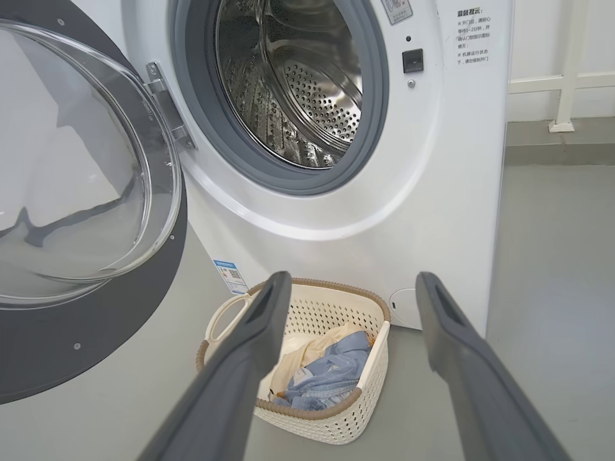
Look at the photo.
Q: I'd like the distance from the camera to the hinge seen at [167, 105].
A: ~49.2cm
Q: What's the camera's distance to the spot at [389, 294]?
A: ~50.8cm
Q: distance the hinge seen at [167, 105] and the spot at [243, 95]
A: ~11.7cm
